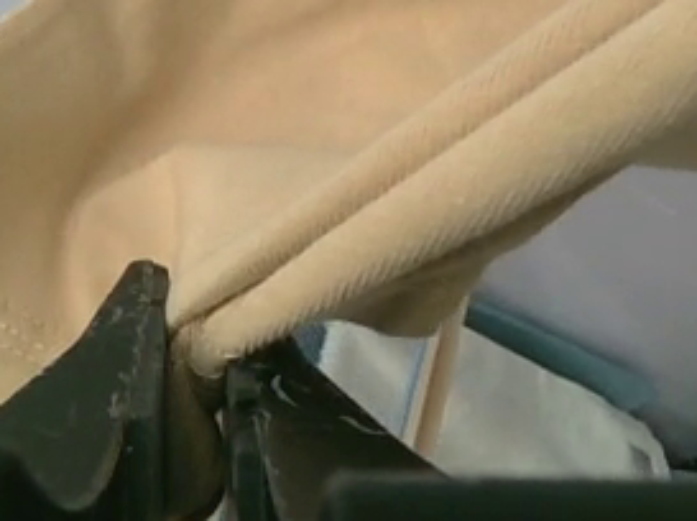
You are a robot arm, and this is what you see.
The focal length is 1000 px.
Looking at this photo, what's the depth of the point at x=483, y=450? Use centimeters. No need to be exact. 61
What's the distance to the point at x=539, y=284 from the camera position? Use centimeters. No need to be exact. 66
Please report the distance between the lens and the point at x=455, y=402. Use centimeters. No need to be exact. 61
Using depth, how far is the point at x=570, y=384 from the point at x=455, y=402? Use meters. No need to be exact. 0.11
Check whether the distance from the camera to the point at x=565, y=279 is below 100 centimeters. yes
